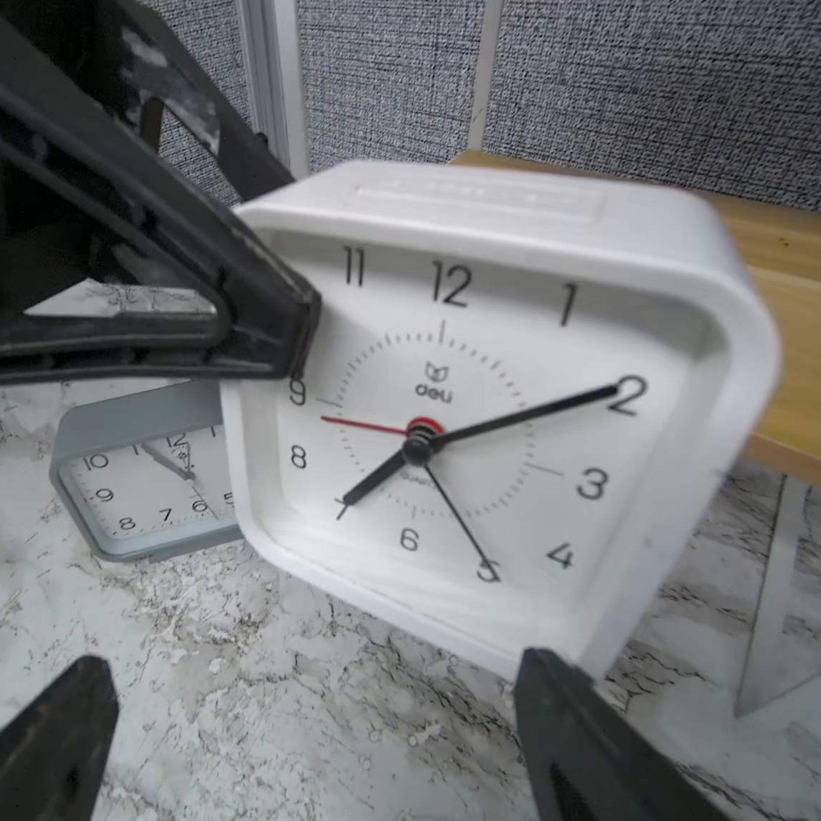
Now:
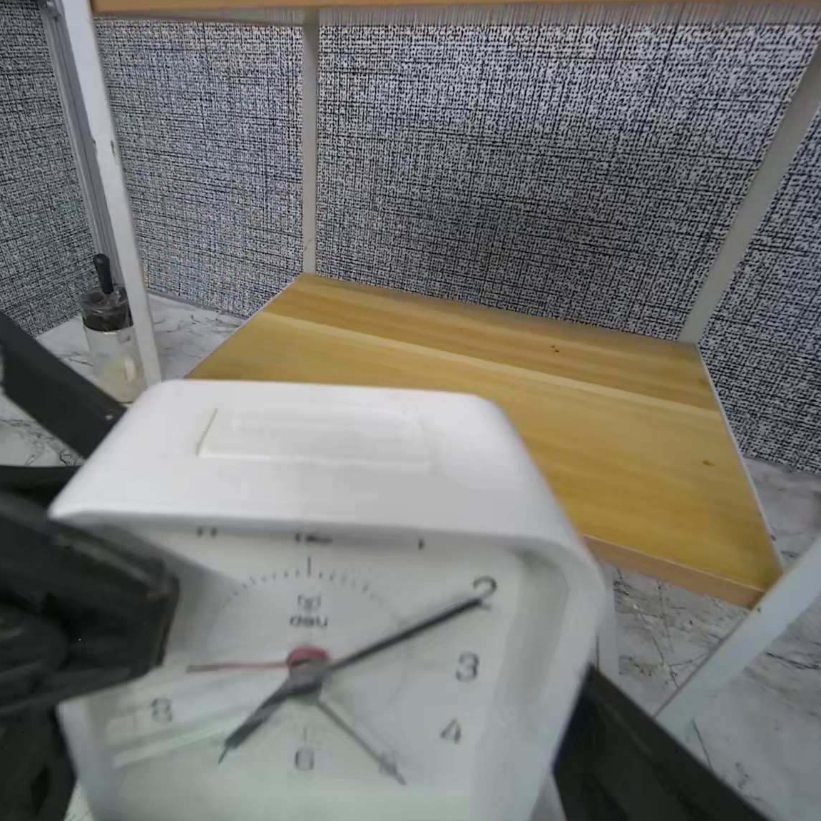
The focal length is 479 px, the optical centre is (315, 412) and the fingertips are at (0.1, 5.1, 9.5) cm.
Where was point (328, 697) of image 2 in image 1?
[440, 473]
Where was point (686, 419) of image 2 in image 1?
out of view
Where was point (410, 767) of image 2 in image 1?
[511, 581]
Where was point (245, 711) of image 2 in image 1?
[365, 472]
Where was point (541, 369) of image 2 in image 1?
[756, 263]
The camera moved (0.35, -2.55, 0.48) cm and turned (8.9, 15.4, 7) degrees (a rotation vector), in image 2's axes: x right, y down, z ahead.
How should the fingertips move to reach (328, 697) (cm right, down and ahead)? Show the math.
Match in image 1: (440, 473)
Lens distortion: small, but non-square pixels can throw off triangulation
Depth by eye ~ 8.3 cm
Right of the camera ~ 0.2 cm
Down from the camera ~ 4.6 cm
From the fingertips = (right, down, depth) - fingertips = (0.2, 4.6, 8.3) - (0.1, 5.1, 9.5) = (0.1, -0.5, -1.2) cm
Between the fingers? yes
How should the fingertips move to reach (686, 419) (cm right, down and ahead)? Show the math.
Match in image 1: out of view, so can't triangulate
Depth by eye ~ 26.0 cm
Right of the camera = (x - centre x) * depth / focal length = (686 - 315) * 26.0 / 479 = 20.1 cm
Down from the camera = (y - centre y) * depth / focal length = (419 - 412) * 26.0 / 479 = 0.4 cm
From the fingertips = (right, down, depth) - fingertips = (20.1, 0.4, 26.0) - (0.1, 5.1, 9.5) = (20.0, -4.7, 16.5) cm
Between the fingers? no
